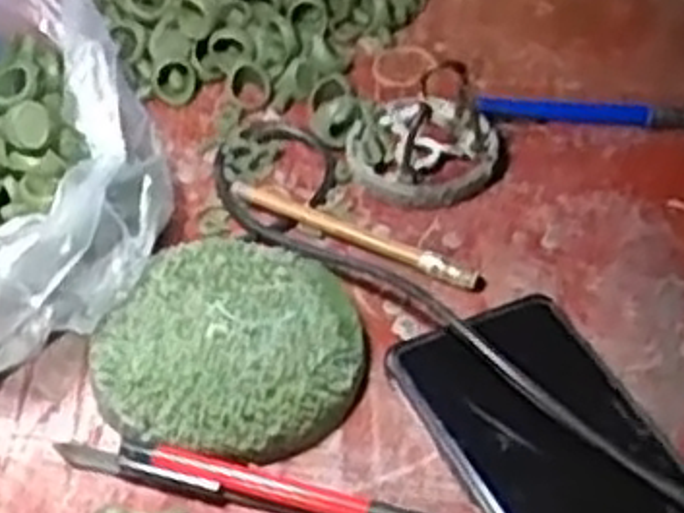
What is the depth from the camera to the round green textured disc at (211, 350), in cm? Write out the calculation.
Opposite edges: (88, 350), (367, 350)
Physical span across the line of sight ≈ 11.0 cm
Span in pixels = 367 - 88 = 279 px
Focal length ≈ 1190 px
Distance from the camera = focal length * physical span / span in pixels = 1190 * 11.0 / 279 = 46.9 cm
